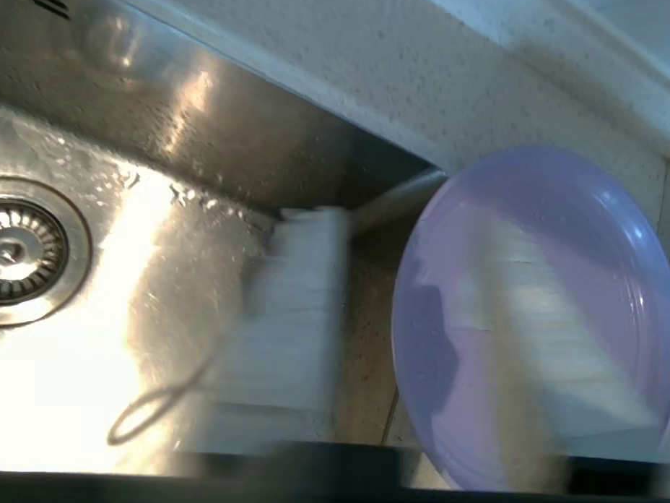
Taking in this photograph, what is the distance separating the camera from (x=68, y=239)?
0.377m

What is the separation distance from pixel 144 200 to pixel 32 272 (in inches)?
3.88

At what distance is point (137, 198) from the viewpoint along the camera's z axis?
40.5cm

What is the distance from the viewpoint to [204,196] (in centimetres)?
42.5

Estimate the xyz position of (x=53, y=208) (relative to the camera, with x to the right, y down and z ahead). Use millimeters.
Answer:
(-223, -34, 380)

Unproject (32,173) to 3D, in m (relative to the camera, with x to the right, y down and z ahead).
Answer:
(-0.239, -0.062, 0.380)

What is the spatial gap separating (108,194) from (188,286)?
0.331ft

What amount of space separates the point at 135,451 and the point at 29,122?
0.904 ft

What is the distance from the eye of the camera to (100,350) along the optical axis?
0.369 m

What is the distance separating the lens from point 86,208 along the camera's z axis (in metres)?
0.388

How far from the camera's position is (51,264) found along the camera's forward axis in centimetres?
36.9

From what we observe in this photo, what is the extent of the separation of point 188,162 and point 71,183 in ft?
0.306

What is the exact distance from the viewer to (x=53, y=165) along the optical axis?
0.387m

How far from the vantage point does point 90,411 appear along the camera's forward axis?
35.9 centimetres
